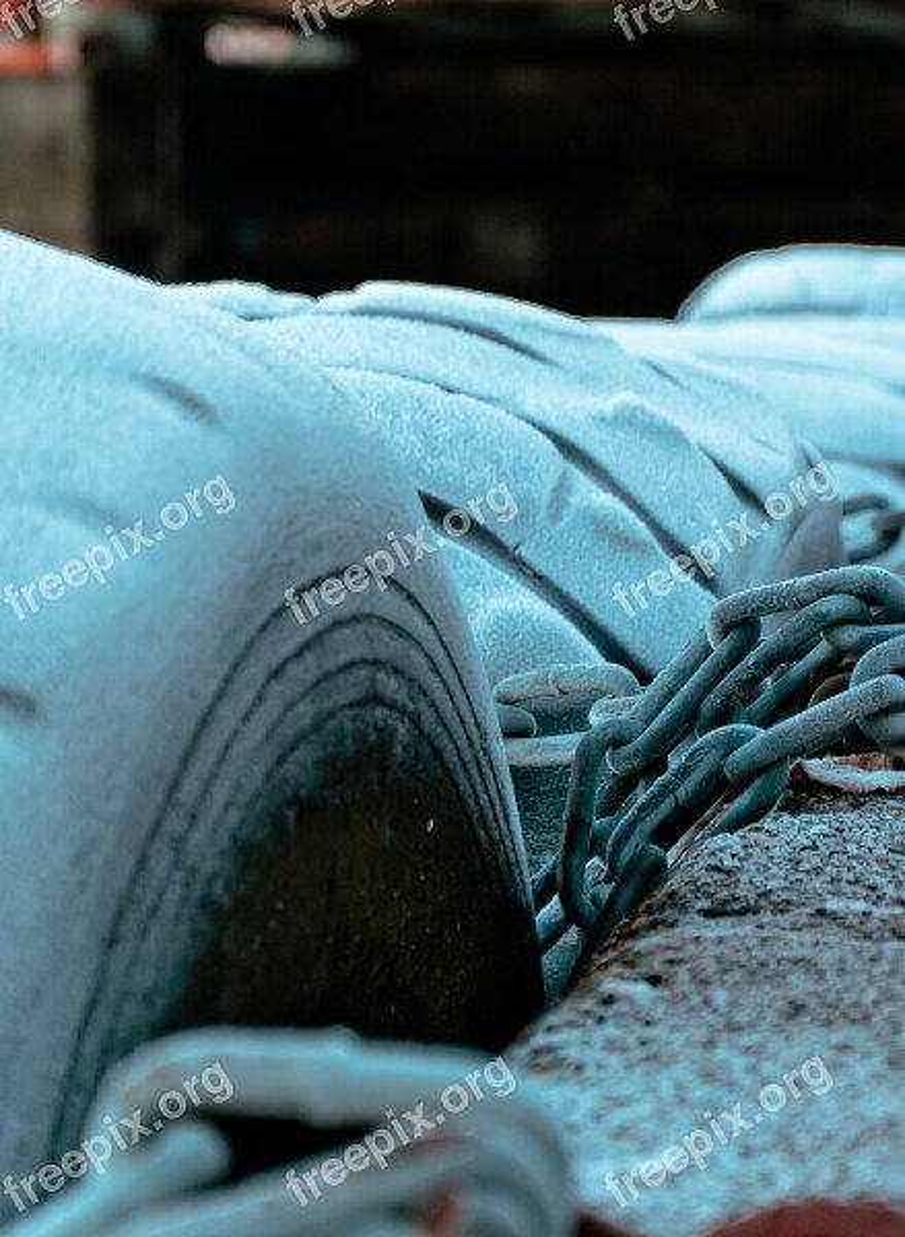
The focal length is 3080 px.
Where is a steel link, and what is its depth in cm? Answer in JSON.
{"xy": [586, 817], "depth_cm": 154.9}
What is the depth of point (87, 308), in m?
1.318
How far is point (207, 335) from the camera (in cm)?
131.8
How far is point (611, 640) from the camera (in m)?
1.855
